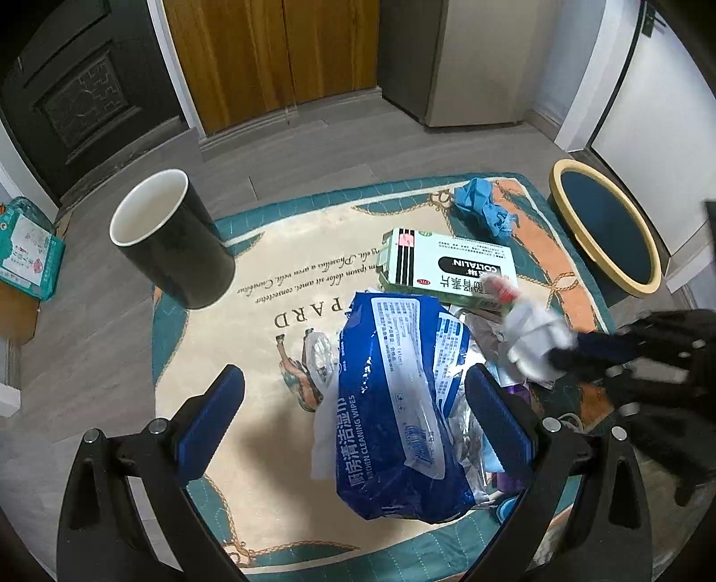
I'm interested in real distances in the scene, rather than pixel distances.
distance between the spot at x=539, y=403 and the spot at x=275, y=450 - 23 centimeters
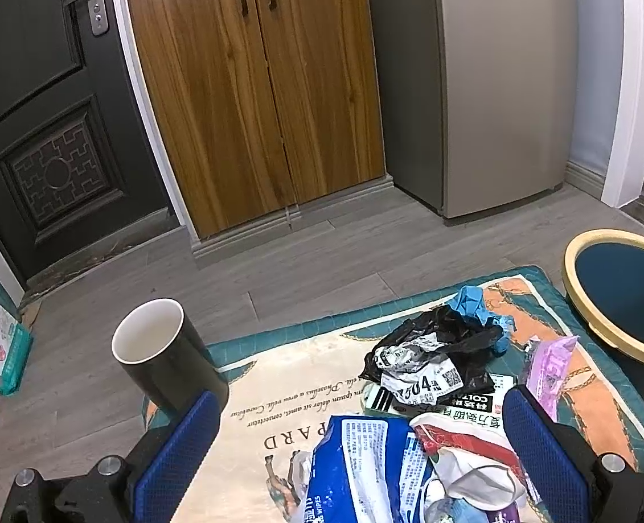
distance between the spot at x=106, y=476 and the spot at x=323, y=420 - 28 centimeters
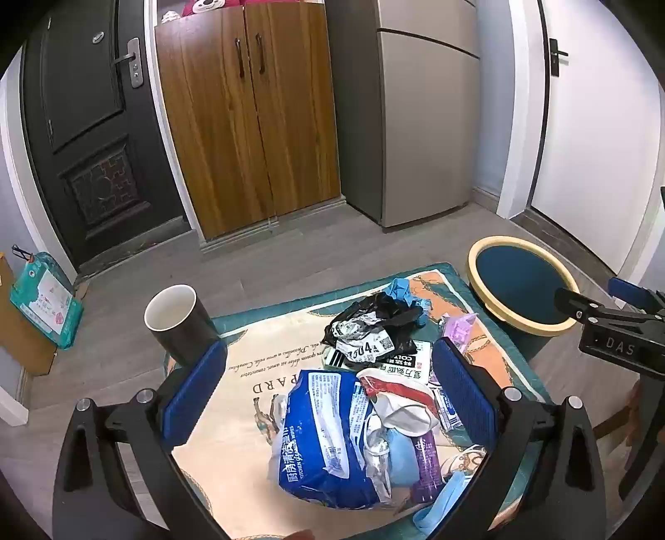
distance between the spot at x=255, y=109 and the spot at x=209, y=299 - 65 centimeters
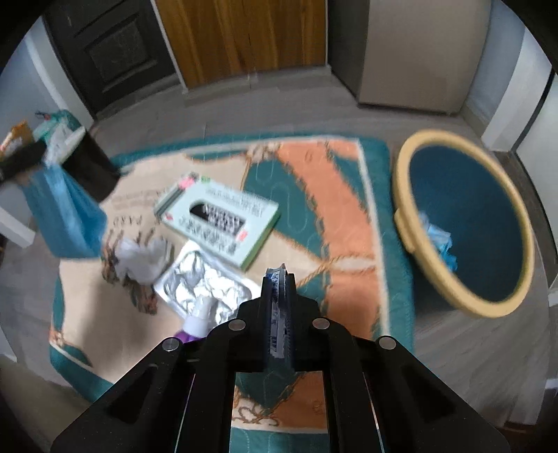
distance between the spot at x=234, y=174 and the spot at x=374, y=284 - 20 centimeters
